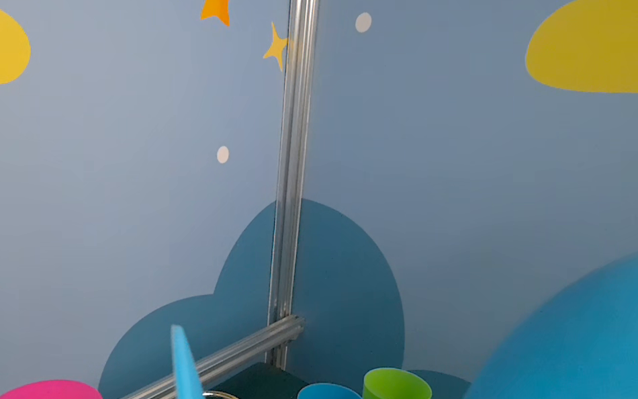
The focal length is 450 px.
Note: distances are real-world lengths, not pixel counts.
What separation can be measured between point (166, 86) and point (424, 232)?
1.423 feet

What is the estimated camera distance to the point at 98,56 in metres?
0.527

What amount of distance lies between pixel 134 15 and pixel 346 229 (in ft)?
1.496

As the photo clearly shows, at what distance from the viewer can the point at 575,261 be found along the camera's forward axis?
659 mm

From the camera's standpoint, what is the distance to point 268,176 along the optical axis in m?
0.838

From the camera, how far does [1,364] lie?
0.458m

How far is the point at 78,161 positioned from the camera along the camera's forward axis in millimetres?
519

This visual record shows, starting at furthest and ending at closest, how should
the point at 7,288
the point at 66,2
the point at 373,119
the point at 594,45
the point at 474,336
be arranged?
the point at 373,119 > the point at 474,336 > the point at 594,45 > the point at 66,2 > the point at 7,288

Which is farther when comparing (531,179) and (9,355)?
(531,179)

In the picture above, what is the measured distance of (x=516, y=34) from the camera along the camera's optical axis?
2.234 ft

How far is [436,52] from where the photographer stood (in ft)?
2.397

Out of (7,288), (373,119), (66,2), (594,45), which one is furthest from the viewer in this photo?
(373,119)

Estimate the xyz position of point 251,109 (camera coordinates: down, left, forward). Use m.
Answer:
(-0.129, 0.115, 0.769)

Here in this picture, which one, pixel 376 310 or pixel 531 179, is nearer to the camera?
pixel 531 179

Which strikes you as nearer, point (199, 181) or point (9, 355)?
point (9, 355)

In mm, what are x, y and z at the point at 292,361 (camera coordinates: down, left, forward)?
(319, 55, 924)

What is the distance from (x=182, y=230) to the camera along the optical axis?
679mm

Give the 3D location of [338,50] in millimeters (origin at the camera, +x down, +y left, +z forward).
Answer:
(-210, -20, 806)

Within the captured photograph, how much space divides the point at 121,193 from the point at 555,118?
55.2 centimetres

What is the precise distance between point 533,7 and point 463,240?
10.77 inches

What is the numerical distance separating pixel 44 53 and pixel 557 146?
61.3 centimetres

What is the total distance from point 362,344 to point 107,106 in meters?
0.567

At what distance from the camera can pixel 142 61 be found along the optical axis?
0.580 m
